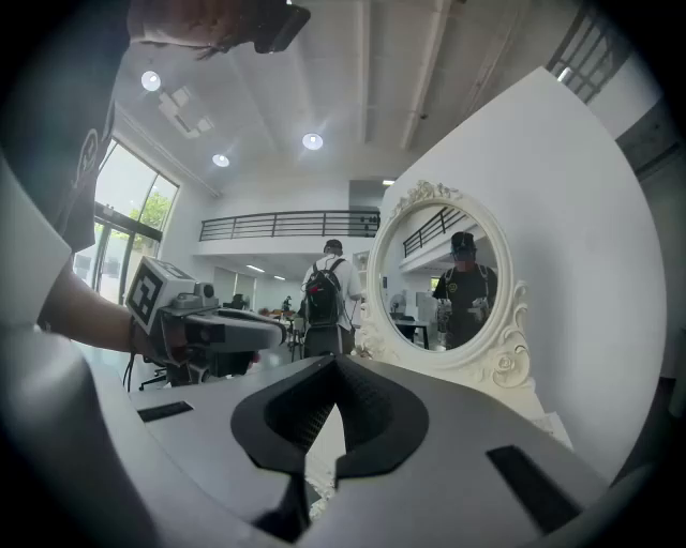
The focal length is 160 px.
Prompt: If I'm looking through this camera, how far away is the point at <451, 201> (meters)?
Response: about 0.52 metres

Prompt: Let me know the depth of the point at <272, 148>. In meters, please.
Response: about 3.70 metres

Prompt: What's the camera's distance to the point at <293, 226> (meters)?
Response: about 4.25 metres

